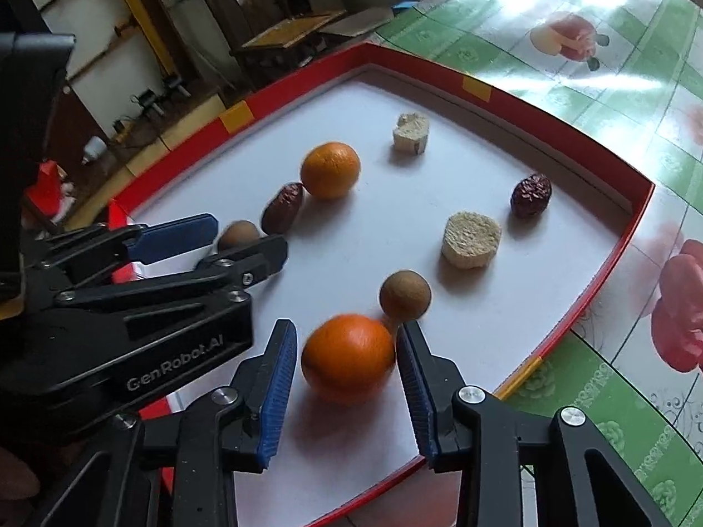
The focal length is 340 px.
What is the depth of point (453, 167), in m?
0.195
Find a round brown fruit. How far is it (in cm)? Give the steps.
Pixel: (243, 231)
Endpoints: (218, 239), (256, 228)
Span in pixels = √((256 − 218)² + (239 − 228)²) = 40 px
True span ≈ 2.1 cm
Distance = focal length × true span ÷ span in pixels = 340 × 2.1 ÷ 40 = 17.9 cm
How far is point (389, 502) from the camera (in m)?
0.109
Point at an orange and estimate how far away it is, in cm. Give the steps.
Pixel: (348, 354)
Endpoints: (305, 344), (390, 373)
Span in pixels = √((390 − 305)² + (373 − 344)²) = 90 px
True span ≈ 3.2 cm
Distance = focal length × true span ÷ span in pixels = 340 × 3.2 ÷ 90 = 12.1 cm
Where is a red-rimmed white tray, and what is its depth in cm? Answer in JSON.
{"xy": [497, 319], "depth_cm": 13.8}
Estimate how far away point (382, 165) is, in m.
0.209
